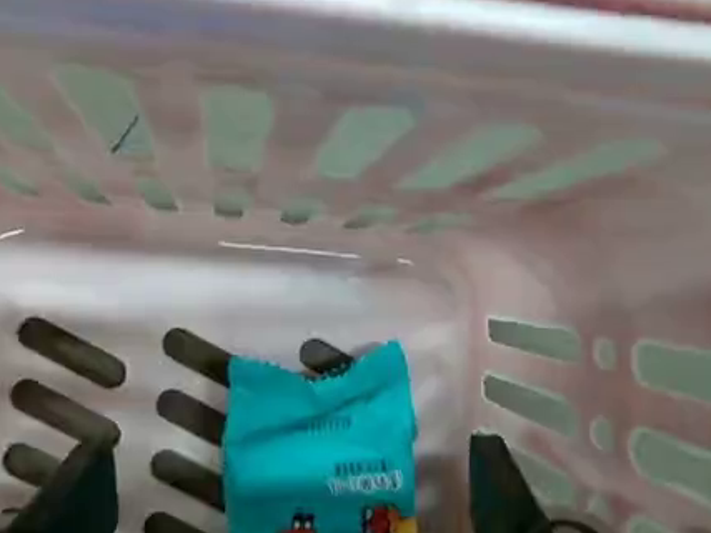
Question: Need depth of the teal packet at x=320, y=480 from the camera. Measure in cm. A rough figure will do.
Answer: About 17 cm from the camera.

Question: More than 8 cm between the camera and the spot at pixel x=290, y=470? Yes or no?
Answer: Yes.

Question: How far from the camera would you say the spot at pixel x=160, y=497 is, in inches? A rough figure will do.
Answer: The depth is 8 in.

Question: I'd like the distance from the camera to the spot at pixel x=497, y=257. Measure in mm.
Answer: The spot at pixel x=497, y=257 sits about 167 mm away.

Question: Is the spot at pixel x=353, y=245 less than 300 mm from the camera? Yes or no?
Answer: Yes.

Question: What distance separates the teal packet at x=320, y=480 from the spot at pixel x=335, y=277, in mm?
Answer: Estimated: 61 mm.

